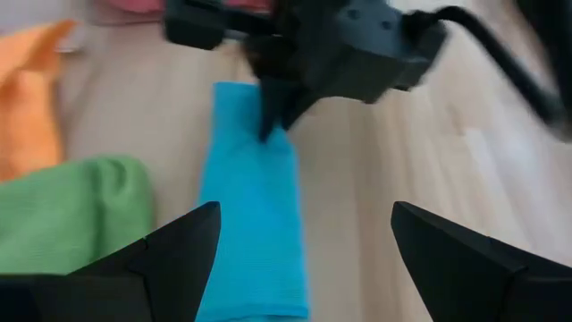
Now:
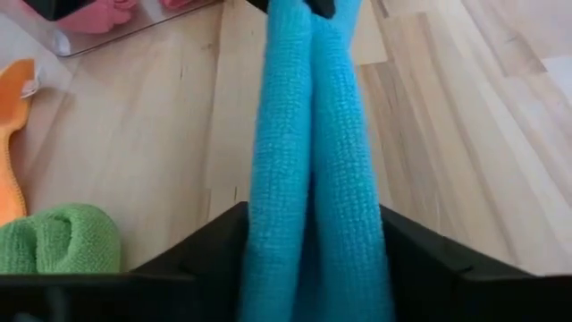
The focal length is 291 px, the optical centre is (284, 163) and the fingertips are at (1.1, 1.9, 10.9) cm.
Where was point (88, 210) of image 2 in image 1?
[137, 163]
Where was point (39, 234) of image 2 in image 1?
[104, 174]
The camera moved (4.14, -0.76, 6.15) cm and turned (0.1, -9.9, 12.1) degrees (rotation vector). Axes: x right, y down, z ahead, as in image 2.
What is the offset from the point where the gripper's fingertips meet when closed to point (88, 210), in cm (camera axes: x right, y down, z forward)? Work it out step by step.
Same point in image 1: (137, 163)
Lens distortion: small
With the camera's turn undone = (137, 163) rotated by (-0.1, 9.9, -12.1) degrees = (198, 187)
Disparity in x = 198 − 88 = 110 px
Pixels from centre = 198 − 284 = -86 px
Depth = (focal length × move right − pixels from centre × move ahead) / disparity = (291 × 4.14 − (-86) × 6.15) / 110 = (1204.74 − (-528.9)) / 110 = 1733.64 / 110 = 15.8 cm
Right of the camera = (x − centre x) × depth / focal length = (88 − 284) × 15.8 / 291 = -10.6 cm
Down from the camera = (y − centre y) × depth / focal length = (210 − 163) × 15.8 / 291 = 2.6 cm
From the fingertips = (right, down, depth) − fingertips = (-10.6, 2.6, 15.8) − (1.1, 1.9, 10.9) = (-11.7, 0.7, 4.9) cm
Would closing now pinch that exact spot? no
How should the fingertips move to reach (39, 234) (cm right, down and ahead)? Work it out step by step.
Same point in image 1: (104, 174)
Lens distortion: small
With the camera's turn undone = (104, 174) rotated by (-0.1, 9.9, -12.1) degrees = (173, 203)
Disparity in x = 173 − 39 = 134 px
Pixels from centre = 173 − 284 = -111 px
Depth = (focal length × move right − pixels from centre × move ahead) / disparity = (291 × 4.14 − (-111) × 6.15) / 134 = (1204.74 − (-682.65)) / 134 = 1887.39 / 134 = 14.1 cm
Right of the camera = (x − centre x) × depth / focal length = (39 − 284) × 14.1 / 291 = -11.9 cm
Down from the camera = (y − centre y) × depth / focal length = (234 − 163) × 14.1 / 291 = 3.4 cm
From the fingertips = (right, down, depth) − fingertips = (-11.9, 3.4, 14.1) − (1.1, 1.9, 10.9) = (-13.0, 1.5, 3.2) cm
Would closing now pinch that exact spot? no
